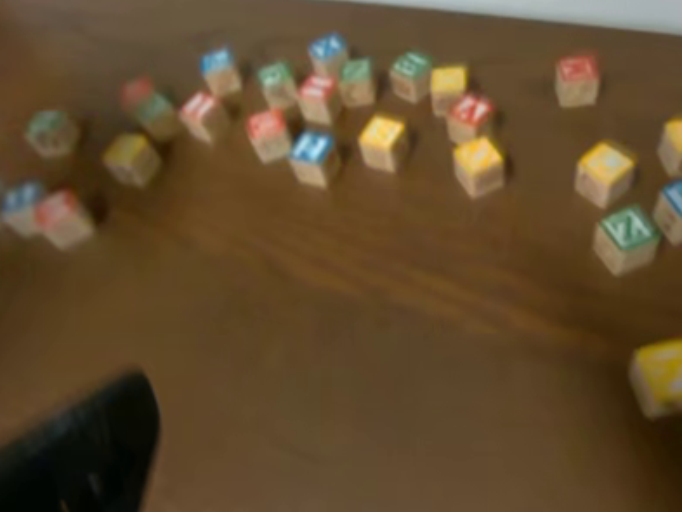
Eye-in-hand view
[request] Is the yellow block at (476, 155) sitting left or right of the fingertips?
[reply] right
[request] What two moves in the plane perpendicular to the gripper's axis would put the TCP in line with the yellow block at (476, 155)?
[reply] 3.6 cm right, 8.0 cm down
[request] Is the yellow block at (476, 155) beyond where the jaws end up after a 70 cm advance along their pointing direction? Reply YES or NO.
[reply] NO
